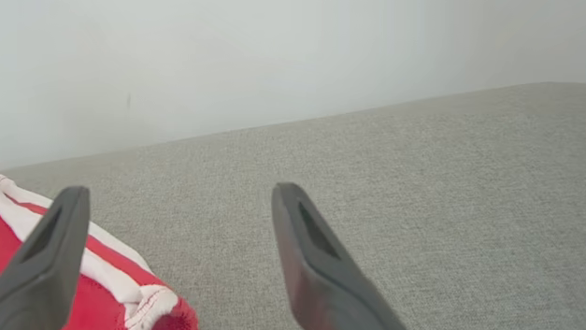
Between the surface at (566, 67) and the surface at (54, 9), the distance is 61 cm.
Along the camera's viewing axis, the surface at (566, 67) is 61 cm out.
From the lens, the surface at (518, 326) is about 22 cm away.
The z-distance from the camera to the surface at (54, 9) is 51 cm.
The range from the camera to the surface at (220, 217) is 30 cm.
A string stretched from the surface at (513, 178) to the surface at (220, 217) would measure 19 cm.
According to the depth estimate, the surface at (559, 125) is 39 cm from the camera.
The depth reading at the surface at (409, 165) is 34 cm.
